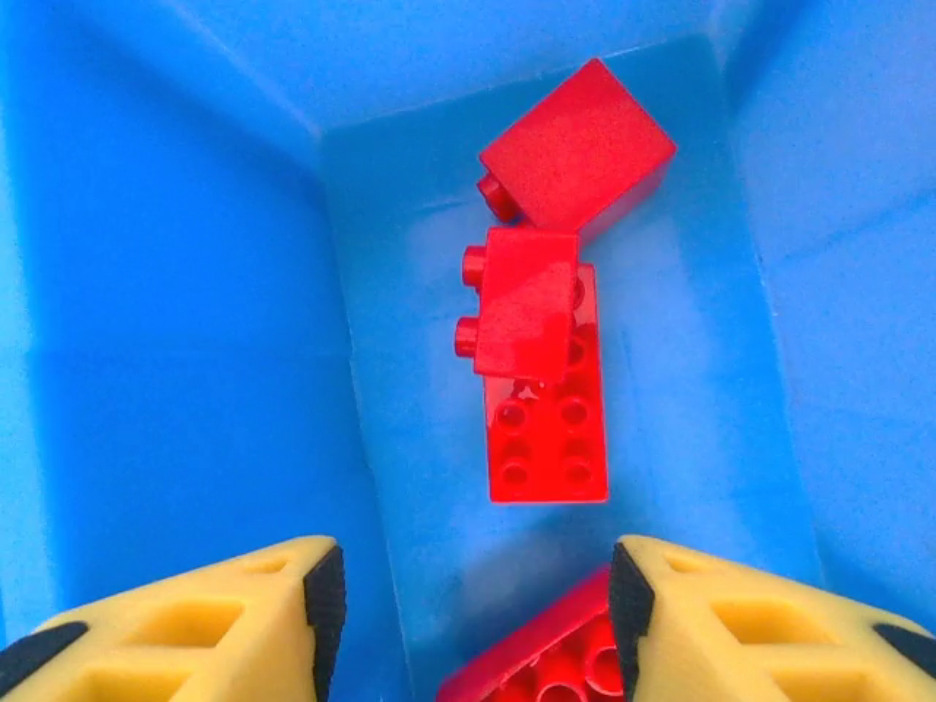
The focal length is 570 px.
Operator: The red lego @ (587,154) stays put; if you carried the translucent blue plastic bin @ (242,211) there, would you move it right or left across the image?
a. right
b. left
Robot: a
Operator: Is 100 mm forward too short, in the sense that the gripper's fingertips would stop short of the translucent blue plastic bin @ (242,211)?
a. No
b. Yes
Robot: a
